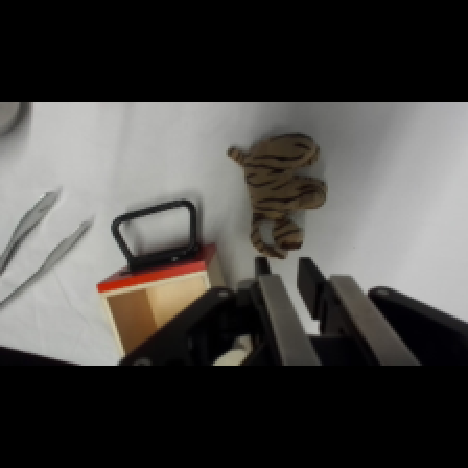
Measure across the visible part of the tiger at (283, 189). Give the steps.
True span: about 11.8 cm
Endpoints: (269, 136), (299, 246)
Apparent span = sqrt((299 - 269)^2 + (246 - 136)^2) = 114 px
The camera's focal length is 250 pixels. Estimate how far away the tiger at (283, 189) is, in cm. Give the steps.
Distance from the camera = focal length * true span / apparent span = 250 * 11.8 / 114 = 25.9 cm
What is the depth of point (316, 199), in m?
0.244
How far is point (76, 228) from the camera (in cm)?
33.3
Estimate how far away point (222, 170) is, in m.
0.308
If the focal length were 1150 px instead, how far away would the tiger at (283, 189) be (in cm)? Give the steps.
Distance from the camera = focal length * true span / apparent span = 1150 * 11.8 / 114 = 119.0 cm
